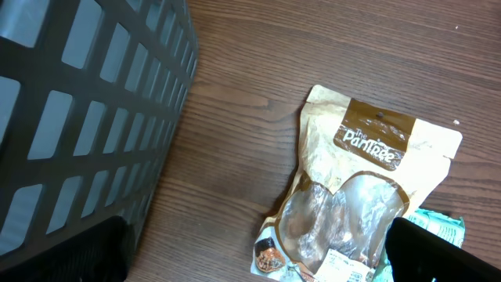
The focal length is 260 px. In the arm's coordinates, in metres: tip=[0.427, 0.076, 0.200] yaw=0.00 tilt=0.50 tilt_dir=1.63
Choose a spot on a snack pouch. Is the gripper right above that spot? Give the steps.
Snack pouch: pixel (448, 227)
Where the gripper would land: (255, 178)
Gap right in the picture: about 0.202 m
Gap up in the picture: about -0.046 m
Picture right, in the arm's axes = (cos(yaw), sin(yaw)) = (cos(0.00), sin(0.00)) = (1.000, 0.000)
Picture up, in the arm's axes = (-sin(yaw), cos(yaw)) = (0.000, 1.000)
Move = gap right * picture right + gap up * picture up = 0.202 * (1.000, 0.000) + (-0.046) * (0.000, 1.000) = (0.202, -0.046) m
Goal = tip + move = (0.427, 0.076) + (0.202, -0.046) = (0.629, 0.030) m
Length of the move = sqrt(0.202^2 + (-0.046)^2) = 0.207 m
Lined up (within 0.02 m)? 0.207 >= 0.02, so no
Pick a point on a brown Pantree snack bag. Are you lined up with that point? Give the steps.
Brown Pantree snack bag: pixel (376, 153)
Where the gripper would land: (255, 178)
Gap right in the picture: about 0.126 m
Gap up in the picture: about 0.030 m
Picture right, in the arm's axes = (cos(yaw), sin(yaw)) = (cos(0.00), sin(0.00)) = (1.000, 0.000)
Picture up, in the arm's axes = (-sin(yaw), cos(yaw)) = (0.000, 1.000)
Move = gap right * picture right + gap up * picture up = 0.126 * (1.000, 0.000) + 0.030 * (0.000, 1.000) = (0.126, 0.030) m
Goal = tip + move = (0.427, 0.076) + (0.126, 0.030) = (0.553, 0.106) m
Length of the move = sqrt(0.126^2 + 0.030^2) = 0.130 m
Lined up (within 0.02 m)? 0.130 >= 0.02, so no
